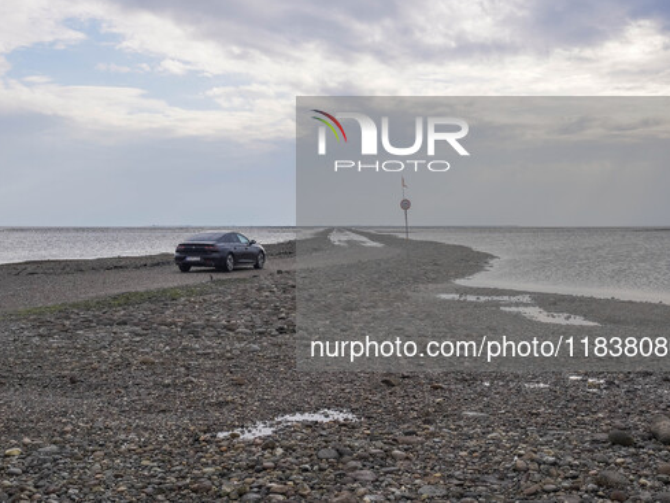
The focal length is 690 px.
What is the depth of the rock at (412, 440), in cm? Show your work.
Opposite edges: (397, 440), (424, 440)
Actual span ≈ 25.7 cm
Apparent span = 424 - 397 = 27 px
Depth = focal length · actual span / apparent span = 690 · 25.7 / 27 = 656.8 cm
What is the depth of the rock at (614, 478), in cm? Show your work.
Opposite edges: (595, 480), (629, 480)
Actual span ≈ 25.8 cm
Apparent span = 629 - 595 = 34 px
Depth = focal length · actual span / apparent span = 690 · 25.8 / 34 = 523.6 cm
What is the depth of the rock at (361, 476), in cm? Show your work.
Opposite edges: (350, 474), (376, 476)
Actual span ≈ 21.3 cm
Apparent span = √((376 - 350)² + (476 - 474)²) = 26 px
Depth = focal length · actual span / apparent span = 690 · 21.3 / 26 = 565.3 cm
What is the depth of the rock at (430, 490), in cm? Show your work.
Opposite edges: (417, 492), (446, 490)
Actual span ≈ 22.2 cm
Apparent span = √((446 - 417)² + (492 - 490)²) = 29 px
Depth = focal length · actual span / apparent span = 690 · 22.2 / 29 = 528.2 cm
